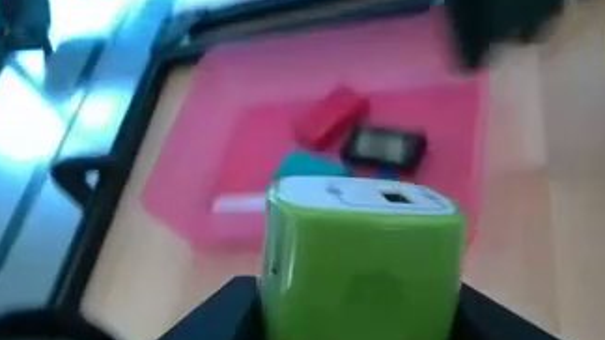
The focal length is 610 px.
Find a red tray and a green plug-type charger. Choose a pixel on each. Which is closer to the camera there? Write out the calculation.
Red tray: pixel (241, 146), depth ~ 56.5 cm
Green plug-type charger: pixel (363, 292), depth ~ 8.5 cm
Depths: 8.5 < 56.5
Closer to the camera: green plug-type charger
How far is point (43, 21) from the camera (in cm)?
273.1
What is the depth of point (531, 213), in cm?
41.5
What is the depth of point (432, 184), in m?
0.458
